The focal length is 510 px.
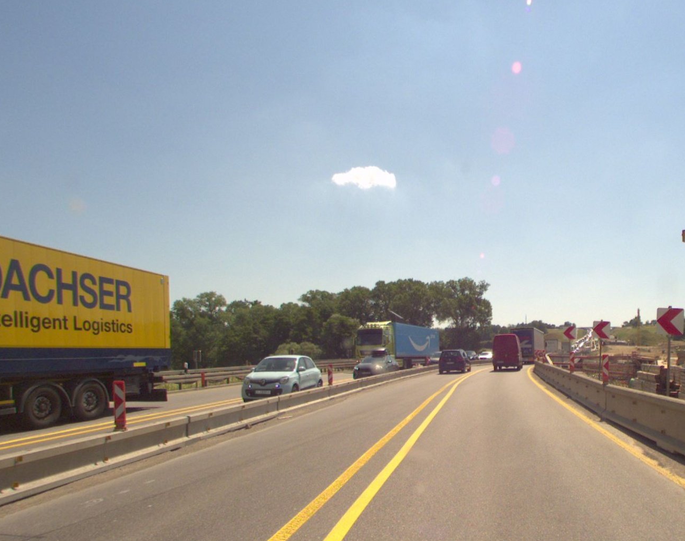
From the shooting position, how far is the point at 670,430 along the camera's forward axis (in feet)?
22.5

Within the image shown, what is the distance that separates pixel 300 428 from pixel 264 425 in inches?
43.5

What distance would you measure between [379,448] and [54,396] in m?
8.40

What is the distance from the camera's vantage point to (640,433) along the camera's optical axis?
7.99 metres

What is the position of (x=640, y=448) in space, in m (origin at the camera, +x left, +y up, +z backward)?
(-4.84, -2.80, -7.18)

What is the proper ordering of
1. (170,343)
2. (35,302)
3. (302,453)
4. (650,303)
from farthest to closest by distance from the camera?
(170,343), (35,302), (650,303), (302,453)

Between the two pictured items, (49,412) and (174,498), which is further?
(49,412)

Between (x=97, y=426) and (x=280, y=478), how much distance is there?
8.11m

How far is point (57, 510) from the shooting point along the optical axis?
5786 mm

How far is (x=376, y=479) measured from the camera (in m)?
6.21

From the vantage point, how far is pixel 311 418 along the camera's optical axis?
12.7 meters

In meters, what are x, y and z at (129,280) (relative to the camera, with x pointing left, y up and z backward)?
(5.47, -0.41, -15.72)

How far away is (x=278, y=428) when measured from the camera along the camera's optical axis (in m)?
11.2

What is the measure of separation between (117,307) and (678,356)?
22645 millimetres

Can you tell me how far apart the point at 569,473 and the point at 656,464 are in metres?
1.48

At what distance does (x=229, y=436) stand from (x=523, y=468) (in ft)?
19.7

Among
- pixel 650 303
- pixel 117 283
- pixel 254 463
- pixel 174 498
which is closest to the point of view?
pixel 174 498

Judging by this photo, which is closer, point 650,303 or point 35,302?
point 650,303

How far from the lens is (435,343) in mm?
53111

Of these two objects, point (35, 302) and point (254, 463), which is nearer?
point (254, 463)

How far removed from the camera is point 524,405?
13632mm

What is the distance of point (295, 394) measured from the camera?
1680 cm

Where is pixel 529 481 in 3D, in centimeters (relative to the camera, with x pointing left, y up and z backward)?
(-226, -251, -563)
